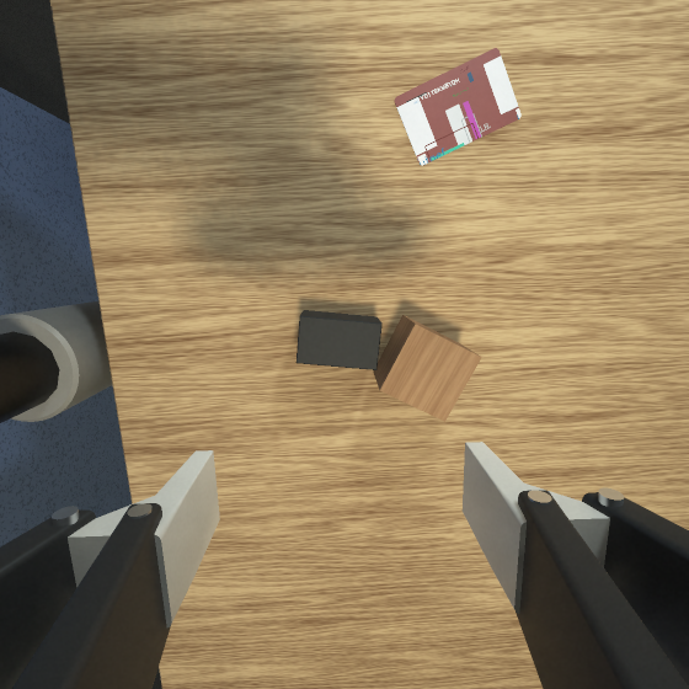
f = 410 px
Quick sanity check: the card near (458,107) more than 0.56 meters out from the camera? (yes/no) no
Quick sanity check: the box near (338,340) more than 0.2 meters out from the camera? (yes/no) yes
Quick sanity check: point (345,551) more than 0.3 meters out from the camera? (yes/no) yes
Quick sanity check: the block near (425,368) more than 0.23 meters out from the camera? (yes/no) yes
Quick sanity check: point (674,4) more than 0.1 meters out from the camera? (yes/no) yes
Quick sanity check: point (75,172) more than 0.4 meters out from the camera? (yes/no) yes
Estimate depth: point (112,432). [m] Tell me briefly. About 0.896 meters.
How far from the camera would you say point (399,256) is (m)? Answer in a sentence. I'd say 0.334 meters.
